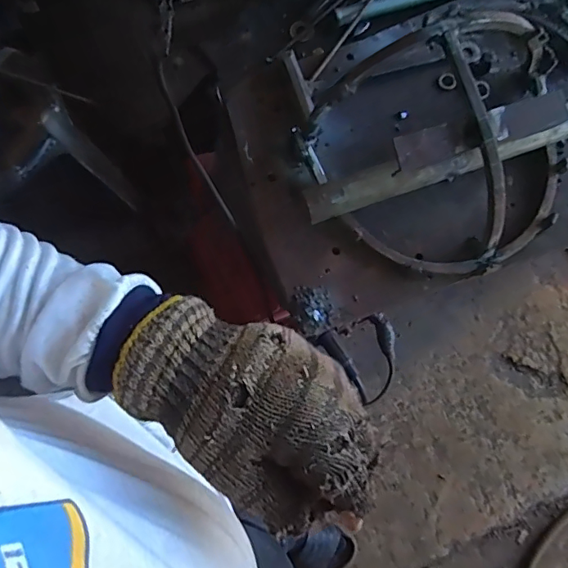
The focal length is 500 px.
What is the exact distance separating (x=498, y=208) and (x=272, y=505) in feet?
0.943

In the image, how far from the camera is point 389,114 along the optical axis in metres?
0.511

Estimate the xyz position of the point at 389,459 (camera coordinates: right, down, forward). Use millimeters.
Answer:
(255, 425, 1215)

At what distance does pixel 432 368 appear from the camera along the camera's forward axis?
50.04 inches

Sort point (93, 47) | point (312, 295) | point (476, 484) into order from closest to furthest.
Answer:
point (312, 295) < point (93, 47) < point (476, 484)

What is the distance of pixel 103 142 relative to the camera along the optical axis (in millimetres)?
1144

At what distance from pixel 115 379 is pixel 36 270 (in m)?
0.081

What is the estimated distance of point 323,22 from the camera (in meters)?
0.572

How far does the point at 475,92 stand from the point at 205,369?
299 mm

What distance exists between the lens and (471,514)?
3.898 feet

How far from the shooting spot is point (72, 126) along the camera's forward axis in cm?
106.1

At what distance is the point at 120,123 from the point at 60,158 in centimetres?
15.9

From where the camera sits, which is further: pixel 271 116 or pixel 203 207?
pixel 203 207

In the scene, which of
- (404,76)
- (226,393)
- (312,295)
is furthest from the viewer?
(404,76)

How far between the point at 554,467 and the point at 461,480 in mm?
225

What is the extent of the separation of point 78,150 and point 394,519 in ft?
3.602

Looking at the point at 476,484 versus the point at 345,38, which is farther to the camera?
the point at 476,484

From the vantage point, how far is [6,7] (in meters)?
1.627

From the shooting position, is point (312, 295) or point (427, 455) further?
point (427, 455)

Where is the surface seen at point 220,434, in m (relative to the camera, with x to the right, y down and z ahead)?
(-0.033, 0.079, 0.266)

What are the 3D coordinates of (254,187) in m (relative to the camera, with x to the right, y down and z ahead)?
(-0.029, -0.096, 0.499)

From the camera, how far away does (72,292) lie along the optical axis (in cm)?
28.7

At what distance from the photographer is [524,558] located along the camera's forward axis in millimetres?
1154
